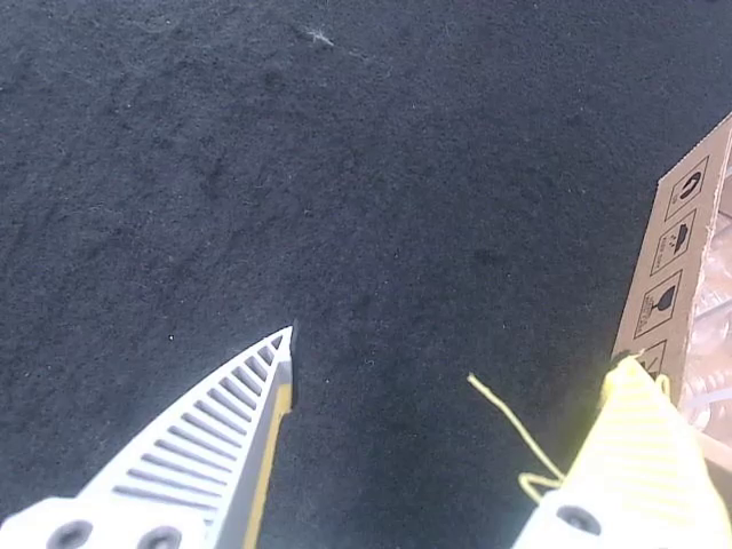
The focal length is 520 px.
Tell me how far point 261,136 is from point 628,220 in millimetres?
176

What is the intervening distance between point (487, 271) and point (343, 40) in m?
0.144

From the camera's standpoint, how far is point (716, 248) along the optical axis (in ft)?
0.790

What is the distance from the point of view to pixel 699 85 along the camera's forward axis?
305 millimetres

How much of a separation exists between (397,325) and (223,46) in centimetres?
16.2

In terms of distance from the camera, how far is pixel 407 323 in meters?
0.209

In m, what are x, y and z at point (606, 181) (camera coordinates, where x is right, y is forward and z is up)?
(0.124, 0.256, 0.042)

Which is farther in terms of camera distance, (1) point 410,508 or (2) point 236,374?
(1) point 410,508

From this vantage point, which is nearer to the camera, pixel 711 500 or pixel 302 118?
pixel 711 500

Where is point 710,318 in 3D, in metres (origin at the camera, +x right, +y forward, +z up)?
(0.157, 0.229, -0.022)

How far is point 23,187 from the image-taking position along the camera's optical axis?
0.690 ft

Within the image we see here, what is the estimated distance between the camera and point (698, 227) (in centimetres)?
20.5

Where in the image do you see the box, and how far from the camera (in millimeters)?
(686, 263), 199 millimeters

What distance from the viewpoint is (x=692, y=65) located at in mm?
313

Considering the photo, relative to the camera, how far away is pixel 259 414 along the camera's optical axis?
0.105m

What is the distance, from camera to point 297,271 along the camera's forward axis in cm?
21.1

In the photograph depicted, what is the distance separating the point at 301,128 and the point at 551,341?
145 mm

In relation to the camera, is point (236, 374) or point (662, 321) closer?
point (236, 374)
